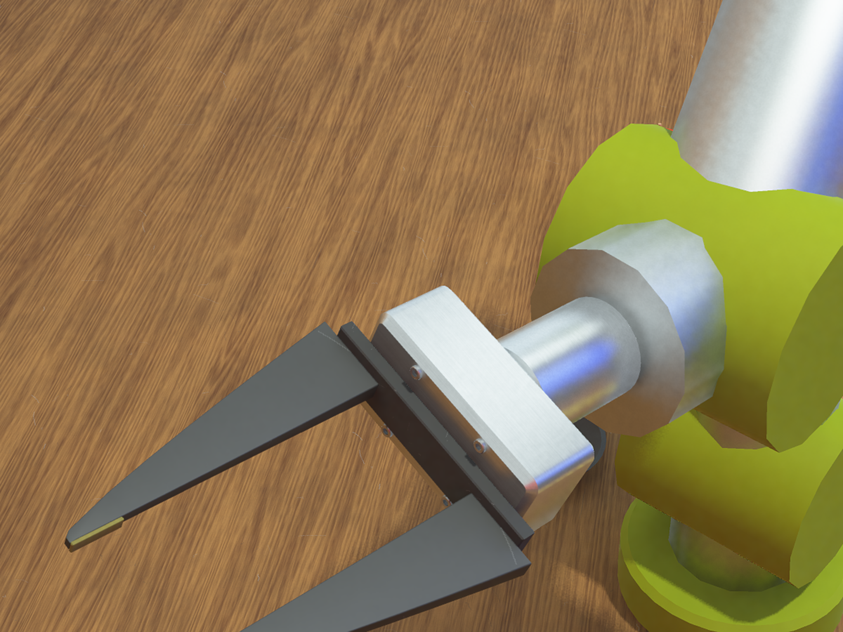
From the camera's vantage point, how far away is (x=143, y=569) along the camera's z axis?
89.5 centimetres

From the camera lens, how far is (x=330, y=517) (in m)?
0.93

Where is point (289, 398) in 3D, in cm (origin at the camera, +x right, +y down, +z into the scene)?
(-4.4, 2.8, 50.2)

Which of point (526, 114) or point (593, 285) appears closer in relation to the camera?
point (593, 285)

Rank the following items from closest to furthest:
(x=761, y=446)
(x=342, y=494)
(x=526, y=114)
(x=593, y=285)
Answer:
(x=593, y=285) → (x=761, y=446) → (x=342, y=494) → (x=526, y=114)

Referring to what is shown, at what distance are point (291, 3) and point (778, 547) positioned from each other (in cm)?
87.6

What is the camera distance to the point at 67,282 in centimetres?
111.8

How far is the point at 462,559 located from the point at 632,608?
39.7cm

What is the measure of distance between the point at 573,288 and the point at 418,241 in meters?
0.58

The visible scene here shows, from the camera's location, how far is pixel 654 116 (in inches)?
50.67

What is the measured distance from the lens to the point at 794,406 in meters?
0.58

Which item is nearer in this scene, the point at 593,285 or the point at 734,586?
the point at 593,285

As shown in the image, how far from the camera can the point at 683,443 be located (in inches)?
30.89

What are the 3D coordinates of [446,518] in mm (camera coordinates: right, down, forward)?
(8, 66, 490)

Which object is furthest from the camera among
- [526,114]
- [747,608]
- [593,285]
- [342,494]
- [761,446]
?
[526,114]

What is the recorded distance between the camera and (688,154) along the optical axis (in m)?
0.59

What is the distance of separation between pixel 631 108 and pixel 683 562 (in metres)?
0.56

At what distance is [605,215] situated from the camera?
0.59 m

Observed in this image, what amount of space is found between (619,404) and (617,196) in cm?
8.1

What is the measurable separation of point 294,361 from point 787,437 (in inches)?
8.06

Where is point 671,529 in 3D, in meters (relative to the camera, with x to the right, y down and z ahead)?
(0.142, 0.121, 0.848)

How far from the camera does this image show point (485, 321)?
1072 millimetres
